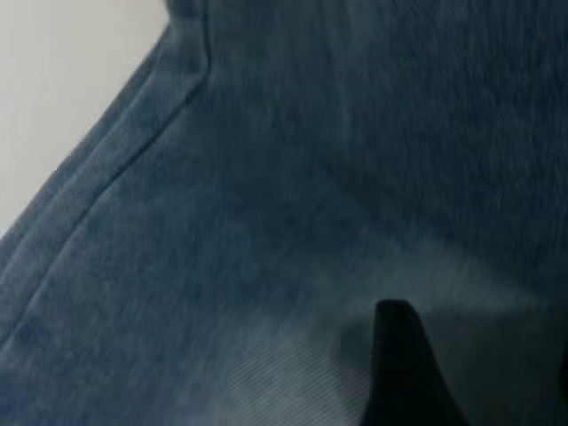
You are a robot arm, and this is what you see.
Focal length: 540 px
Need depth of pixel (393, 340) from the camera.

Roughly 10.3cm.

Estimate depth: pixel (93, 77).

Around 23.6cm.

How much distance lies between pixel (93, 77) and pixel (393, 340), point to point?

18.8cm or so.

